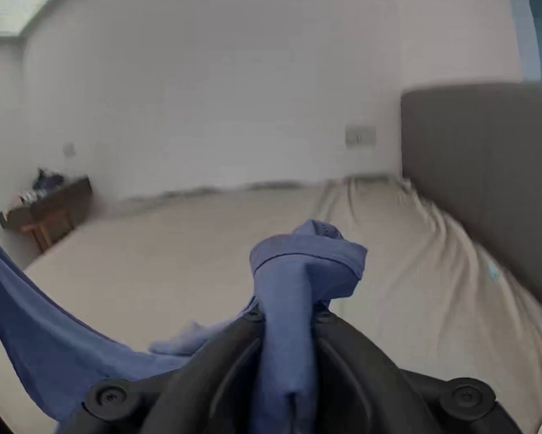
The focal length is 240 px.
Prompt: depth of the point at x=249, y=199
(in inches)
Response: Looks like 49.4 in.

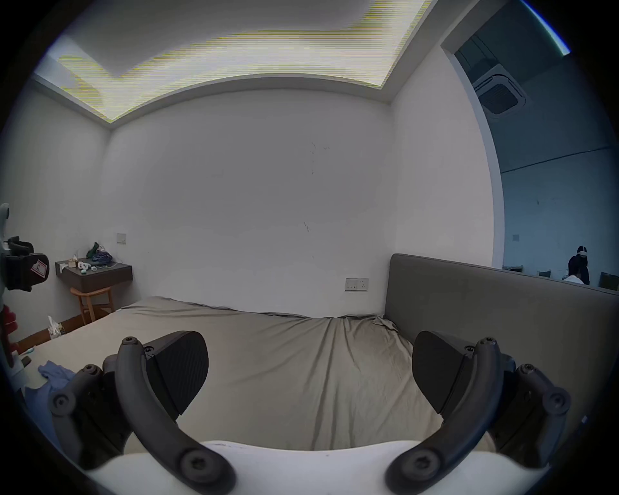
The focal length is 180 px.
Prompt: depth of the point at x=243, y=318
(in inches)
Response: Looks like 45.4 in.

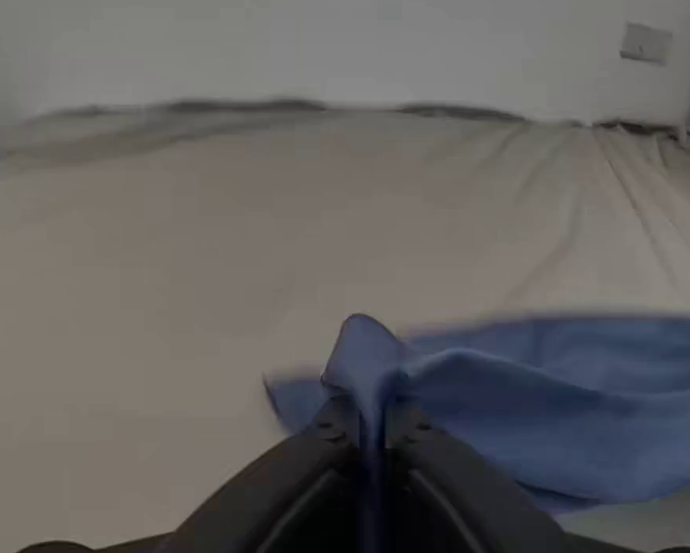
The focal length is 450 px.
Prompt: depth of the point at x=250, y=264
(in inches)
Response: Looks like 21.3 in.

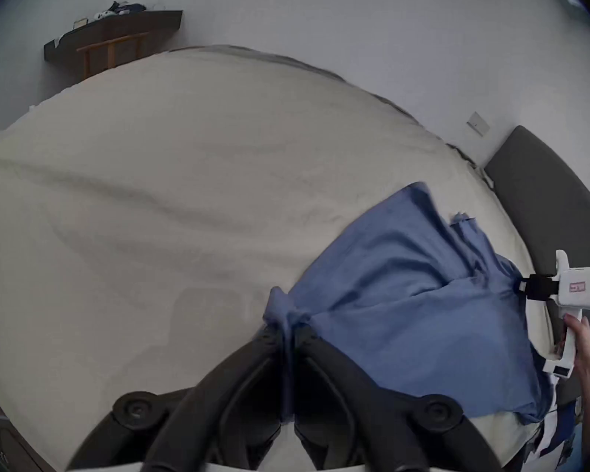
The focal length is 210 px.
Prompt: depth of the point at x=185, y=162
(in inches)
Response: Looks like 9.0 in.

